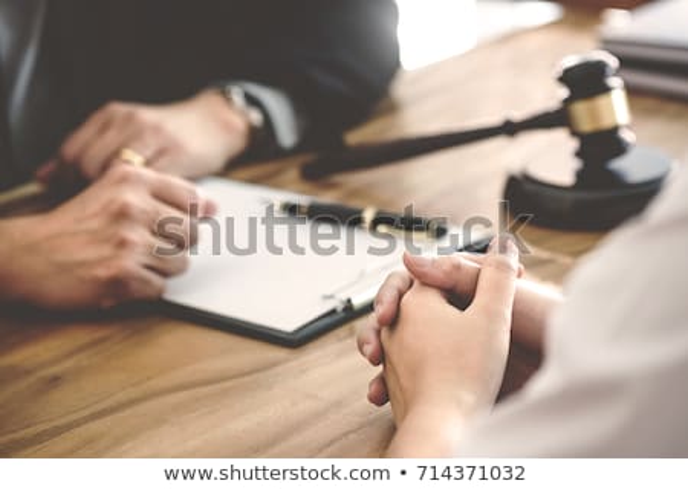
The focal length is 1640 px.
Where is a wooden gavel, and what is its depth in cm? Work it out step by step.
Pixel: (577, 112)
Opposite edges: (301, 170), (626, 100)
Span in the image = √((626 - 301)² + (170 - 100)²) = 332 px
True span ≈ 26.1 cm
Distance from the camera = focal length × true span / span in the image = 1640 × 26.1 / 332 = 128.9 cm
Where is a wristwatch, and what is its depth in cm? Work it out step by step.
Pixel: (246, 112)
Opposite edges: (230, 84), (263, 139)
Span in the image = √((263 - 230)² + (139 - 84)²) = 64 px
True span ≈ 6.1 cm
Distance from the camera = focal length × true span / span in the image = 1640 × 6.1 / 64 = 156.3 cm
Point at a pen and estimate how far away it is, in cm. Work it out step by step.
Pixel: (364, 217)
Opposite edges: (275, 205), (447, 229)
Span in the image = √((447 - 275)² + (229 - 205)²) = 174 px
True span ≈ 13.6 cm
Distance from the camera = focal length × true span / span in the image = 1640 × 13.6 / 174 = 128.2 cm
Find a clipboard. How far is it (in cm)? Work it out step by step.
Pixel: (272, 275)
Opposite edges: (175, 278), (483, 245)
Span in the image = √((483 - 175)² + (278 - 245)²) = 310 px
True span ≈ 23.0 cm
Distance from the camera = focal length × true span / span in the image = 1640 × 23.0 / 310 = 121.7 cm
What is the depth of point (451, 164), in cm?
143.7
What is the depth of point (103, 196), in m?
1.269
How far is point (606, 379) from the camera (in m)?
0.752
